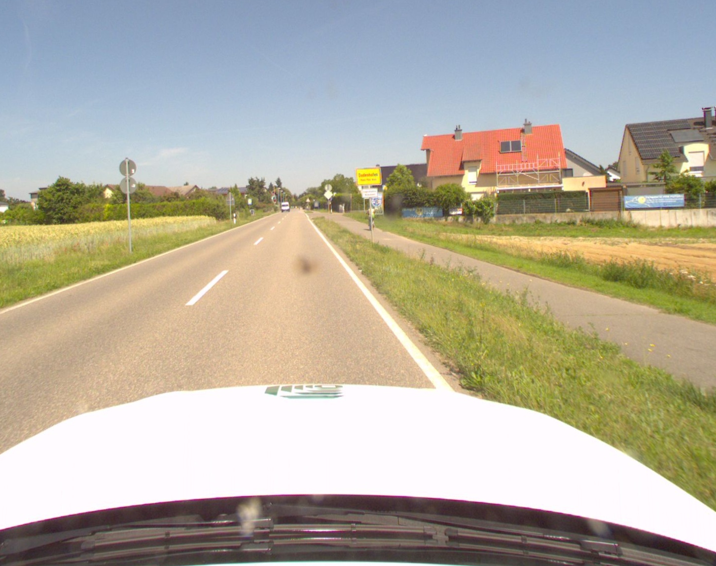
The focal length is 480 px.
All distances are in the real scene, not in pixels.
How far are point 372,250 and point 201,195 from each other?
4633 centimetres

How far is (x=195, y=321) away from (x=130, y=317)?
1.15 meters

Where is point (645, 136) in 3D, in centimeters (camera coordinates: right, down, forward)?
(3022, -1566, 5352)

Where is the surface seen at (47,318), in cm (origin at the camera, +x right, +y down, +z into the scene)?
(-473, 55, 690)

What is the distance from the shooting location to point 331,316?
685 centimetres

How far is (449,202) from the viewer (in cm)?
4558

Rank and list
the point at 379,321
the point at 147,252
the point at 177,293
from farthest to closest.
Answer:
1. the point at 147,252
2. the point at 177,293
3. the point at 379,321

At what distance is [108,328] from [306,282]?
4.39m

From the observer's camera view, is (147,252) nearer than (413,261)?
No

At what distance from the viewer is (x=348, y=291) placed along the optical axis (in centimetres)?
873

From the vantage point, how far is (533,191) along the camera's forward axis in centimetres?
5285

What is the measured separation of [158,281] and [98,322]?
3.90m

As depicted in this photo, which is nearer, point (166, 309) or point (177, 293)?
point (166, 309)

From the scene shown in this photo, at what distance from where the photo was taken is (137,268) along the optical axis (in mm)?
12772

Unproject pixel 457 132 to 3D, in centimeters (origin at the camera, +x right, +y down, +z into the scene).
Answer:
(1193, -1830, 5839)

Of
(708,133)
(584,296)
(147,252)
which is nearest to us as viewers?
(584,296)

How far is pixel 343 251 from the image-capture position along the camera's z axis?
51.1 ft

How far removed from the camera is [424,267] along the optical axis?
12043 millimetres

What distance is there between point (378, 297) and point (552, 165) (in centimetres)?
4800

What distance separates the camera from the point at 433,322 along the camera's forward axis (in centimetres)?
594

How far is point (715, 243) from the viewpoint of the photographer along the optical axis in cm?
2829

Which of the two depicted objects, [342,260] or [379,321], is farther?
[342,260]

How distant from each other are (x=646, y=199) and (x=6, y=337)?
46004 millimetres
